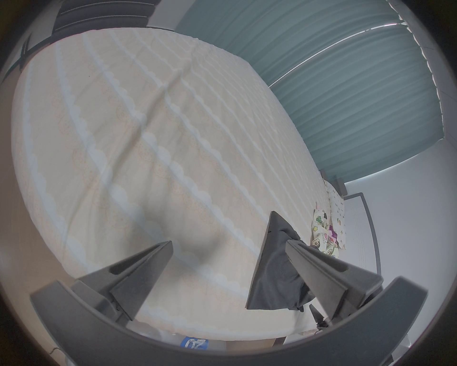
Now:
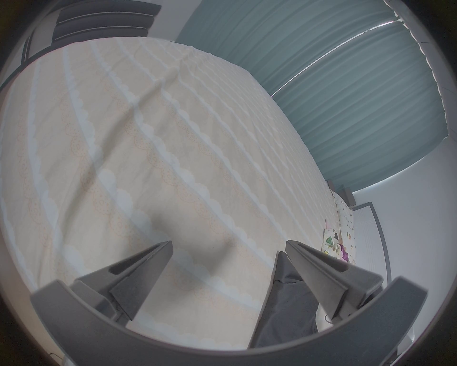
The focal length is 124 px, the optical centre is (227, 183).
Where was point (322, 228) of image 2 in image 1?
[312, 208]
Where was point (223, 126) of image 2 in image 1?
[229, 111]
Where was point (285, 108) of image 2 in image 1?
[282, 98]
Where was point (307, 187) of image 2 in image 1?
[299, 170]
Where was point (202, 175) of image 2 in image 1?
[217, 145]
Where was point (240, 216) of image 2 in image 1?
[244, 179]
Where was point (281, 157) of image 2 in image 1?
[276, 141]
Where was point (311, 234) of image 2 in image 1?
[302, 209]
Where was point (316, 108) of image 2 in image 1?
[313, 100]
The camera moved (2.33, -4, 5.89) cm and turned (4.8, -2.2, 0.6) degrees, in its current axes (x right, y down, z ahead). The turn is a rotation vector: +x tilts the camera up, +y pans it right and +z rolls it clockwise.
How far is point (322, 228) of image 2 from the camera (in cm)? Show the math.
Match in image 1: (312, 208)
Lens distortion: too large to triangulate
Estimated depth ≈ 47.3 cm
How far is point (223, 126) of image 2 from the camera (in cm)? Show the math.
Match in image 1: (229, 111)
Lens distortion: too large to triangulate
Estimated depth ≈ 24.6 cm
